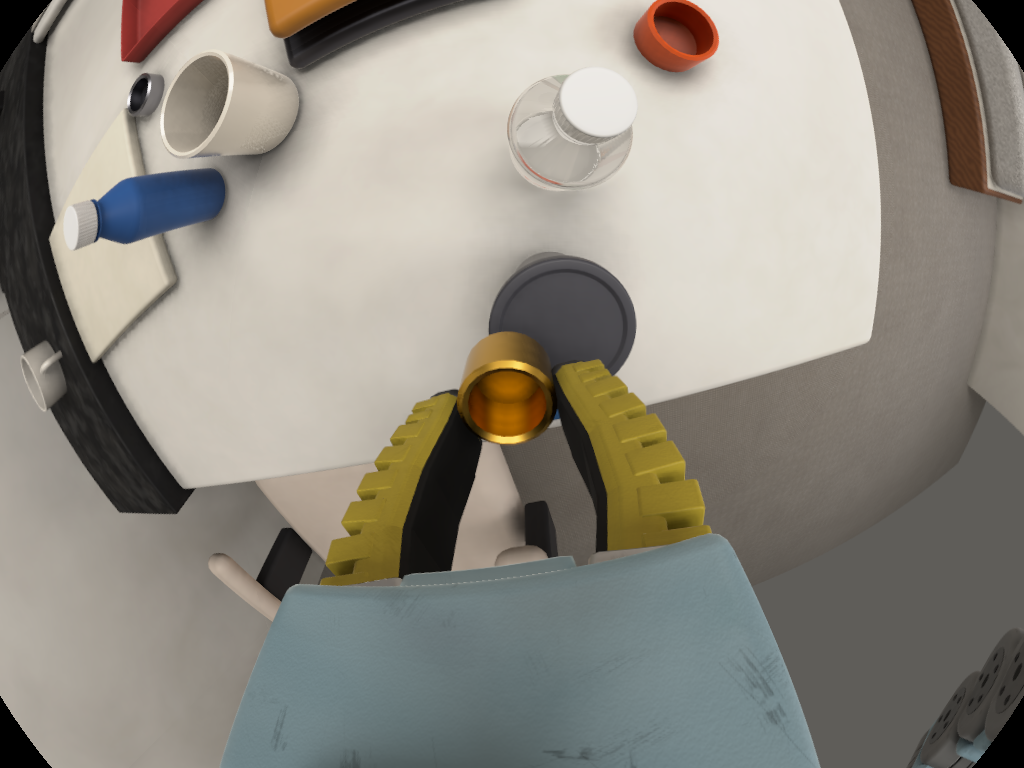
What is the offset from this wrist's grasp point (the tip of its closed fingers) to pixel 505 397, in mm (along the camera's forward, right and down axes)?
(13, -4, -6)

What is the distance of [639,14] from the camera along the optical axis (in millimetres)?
141

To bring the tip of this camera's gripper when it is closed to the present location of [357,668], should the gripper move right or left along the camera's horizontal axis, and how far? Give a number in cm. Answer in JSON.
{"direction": "left", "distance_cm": 2.3}

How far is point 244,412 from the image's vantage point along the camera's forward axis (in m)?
0.306

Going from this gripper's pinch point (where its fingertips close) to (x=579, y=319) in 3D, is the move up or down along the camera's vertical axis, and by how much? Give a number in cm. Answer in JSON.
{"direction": "up", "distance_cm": 4.3}

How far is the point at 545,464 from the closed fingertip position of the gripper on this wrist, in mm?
1226

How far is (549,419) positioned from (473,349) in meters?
0.041

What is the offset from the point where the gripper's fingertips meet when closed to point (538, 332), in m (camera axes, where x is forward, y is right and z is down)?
(0.036, 0.012, -0.037)

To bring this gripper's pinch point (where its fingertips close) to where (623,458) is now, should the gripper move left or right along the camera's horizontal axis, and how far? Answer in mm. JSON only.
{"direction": "right", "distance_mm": 25}

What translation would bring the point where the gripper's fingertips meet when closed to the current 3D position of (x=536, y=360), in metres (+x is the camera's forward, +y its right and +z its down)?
(-0.014, 0.008, -0.020)

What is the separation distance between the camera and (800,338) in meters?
0.260

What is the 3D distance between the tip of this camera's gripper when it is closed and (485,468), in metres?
0.449

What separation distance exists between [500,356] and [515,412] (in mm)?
34

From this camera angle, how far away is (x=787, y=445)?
130.4 centimetres

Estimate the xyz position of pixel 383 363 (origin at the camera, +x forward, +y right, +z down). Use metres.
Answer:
(0.278, -0.103, -0.016)

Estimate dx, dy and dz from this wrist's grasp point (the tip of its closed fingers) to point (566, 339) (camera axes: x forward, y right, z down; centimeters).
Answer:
(3.8, 2.6, -3.4)

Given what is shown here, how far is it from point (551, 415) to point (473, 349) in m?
0.041

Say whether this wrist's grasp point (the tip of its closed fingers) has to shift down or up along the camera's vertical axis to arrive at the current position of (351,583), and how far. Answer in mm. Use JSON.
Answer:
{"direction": "down", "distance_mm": 31}

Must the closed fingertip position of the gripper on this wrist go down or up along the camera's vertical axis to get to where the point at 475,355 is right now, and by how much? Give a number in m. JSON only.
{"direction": "up", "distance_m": 0.022}

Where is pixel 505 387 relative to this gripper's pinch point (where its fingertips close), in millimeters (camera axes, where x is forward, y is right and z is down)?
(11, -4, -10)
